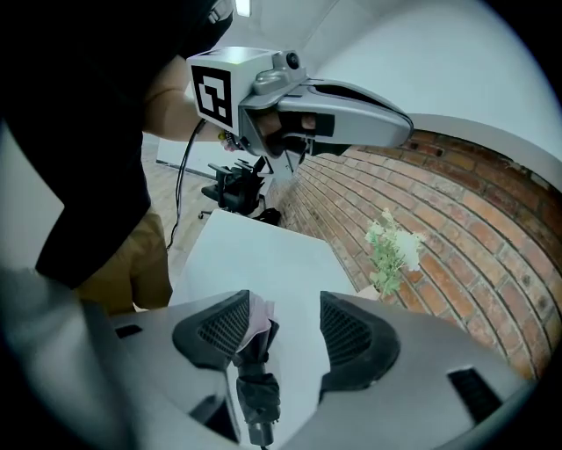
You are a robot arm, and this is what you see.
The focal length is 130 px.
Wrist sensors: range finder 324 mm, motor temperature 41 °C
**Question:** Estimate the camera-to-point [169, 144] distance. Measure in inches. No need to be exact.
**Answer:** About 69 inches

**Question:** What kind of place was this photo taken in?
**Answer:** It was taken indoors, in a room with a white table.

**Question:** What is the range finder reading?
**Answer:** The range finder reads 324 mm.

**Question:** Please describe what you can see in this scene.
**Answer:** Two dark, ridged gripper jaws are in the foreground, with a folded dark object that looks like an umbrella between them over a white table. A person in a dark top holds another grey gripper above the table. A plant with pale flowers stands by a brick wall, and a black office chair is in the background.

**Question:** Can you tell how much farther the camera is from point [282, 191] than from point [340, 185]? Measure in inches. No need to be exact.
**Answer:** About 39 inches

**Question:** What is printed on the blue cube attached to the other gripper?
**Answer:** The cube is white, with a black-and-white square marker.

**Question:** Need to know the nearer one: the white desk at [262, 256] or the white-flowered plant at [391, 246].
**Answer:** The white-flowered plant

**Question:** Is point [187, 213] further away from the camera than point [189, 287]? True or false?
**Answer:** True

